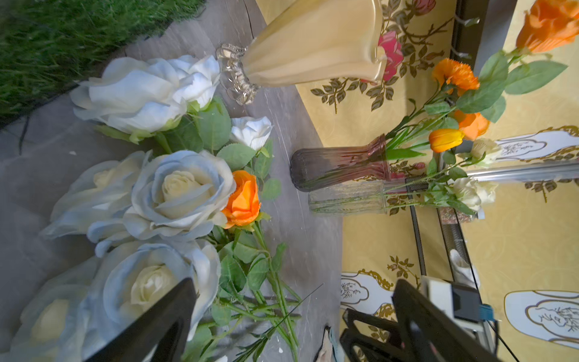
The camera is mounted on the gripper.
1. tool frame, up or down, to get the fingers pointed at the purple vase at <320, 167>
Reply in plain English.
Move the gripper down.
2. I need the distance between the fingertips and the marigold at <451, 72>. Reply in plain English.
approx 39.7cm
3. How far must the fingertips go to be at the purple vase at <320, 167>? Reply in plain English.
Around 38.4cm, I'd say.
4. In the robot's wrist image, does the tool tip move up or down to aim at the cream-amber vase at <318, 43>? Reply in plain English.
Camera frame says up.
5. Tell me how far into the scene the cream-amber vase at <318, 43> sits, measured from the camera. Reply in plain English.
The cream-amber vase at <318, 43> sits about 24.4cm away.
